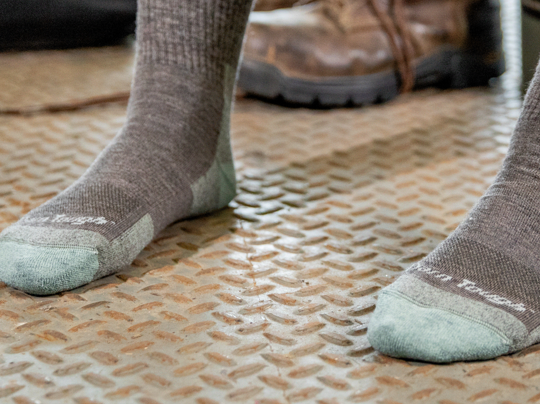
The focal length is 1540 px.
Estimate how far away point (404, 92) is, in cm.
139.5
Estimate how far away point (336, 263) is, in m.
1.048
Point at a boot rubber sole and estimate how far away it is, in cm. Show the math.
Pixel: (369, 84)
Edges: (241, 88), (504, 68)
Size in pixels = sqrt((504 - 241)**2 + (88 - 68)**2) = 264 px
True size ~ 23.3 cm
Distance from the camera = focal length * true size / size in pixels = 1540 * 23.3 / 264 = 135.9 cm
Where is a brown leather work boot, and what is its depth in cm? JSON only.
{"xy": [389, 9], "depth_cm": 139.8}
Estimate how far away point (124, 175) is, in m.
1.041
